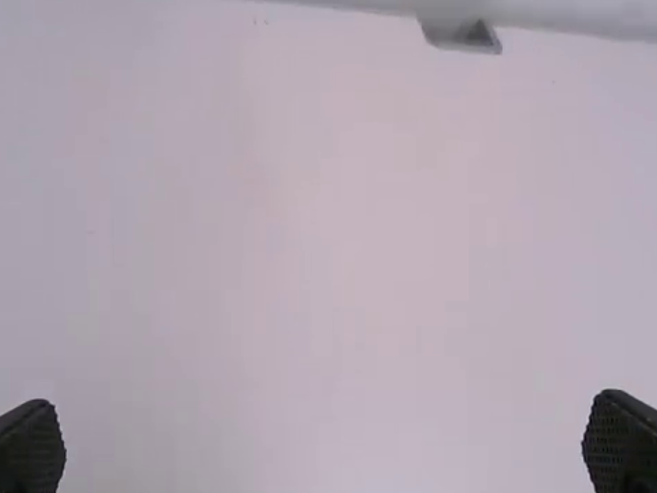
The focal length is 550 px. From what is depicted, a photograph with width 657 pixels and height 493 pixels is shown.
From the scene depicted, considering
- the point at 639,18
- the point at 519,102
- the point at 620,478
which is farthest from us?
the point at 639,18

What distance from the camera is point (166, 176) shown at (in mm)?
262

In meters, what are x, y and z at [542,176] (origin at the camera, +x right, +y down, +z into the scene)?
(0.140, -0.046, 0.356)

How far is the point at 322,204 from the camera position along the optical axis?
0.937 ft

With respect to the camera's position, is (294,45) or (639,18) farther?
(639,18)

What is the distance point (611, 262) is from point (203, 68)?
0.895 feet

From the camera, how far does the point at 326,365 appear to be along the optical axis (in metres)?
0.244

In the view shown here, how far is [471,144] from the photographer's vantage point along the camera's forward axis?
1.144ft

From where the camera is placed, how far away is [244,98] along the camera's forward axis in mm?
303

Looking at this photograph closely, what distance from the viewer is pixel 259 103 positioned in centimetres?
30.5

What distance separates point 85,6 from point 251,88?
0.103 meters

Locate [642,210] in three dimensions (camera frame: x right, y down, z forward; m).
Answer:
(0.216, -0.025, 0.374)

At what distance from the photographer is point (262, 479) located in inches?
8.40

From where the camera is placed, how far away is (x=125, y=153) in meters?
0.261

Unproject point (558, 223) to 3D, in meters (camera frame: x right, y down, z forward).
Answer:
(0.143, -0.014, 0.339)

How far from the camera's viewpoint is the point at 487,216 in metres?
0.322

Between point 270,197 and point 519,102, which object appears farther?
point 519,102

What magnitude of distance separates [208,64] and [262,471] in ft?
0.711

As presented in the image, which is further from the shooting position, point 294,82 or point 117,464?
point 294,82

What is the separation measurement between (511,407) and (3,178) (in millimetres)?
257

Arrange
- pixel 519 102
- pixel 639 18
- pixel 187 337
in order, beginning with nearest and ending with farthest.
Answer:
pixel 187 337 → pixel 519 102 → pixel 639 18

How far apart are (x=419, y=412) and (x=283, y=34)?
0.239 m

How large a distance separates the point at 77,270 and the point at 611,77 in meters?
0.435
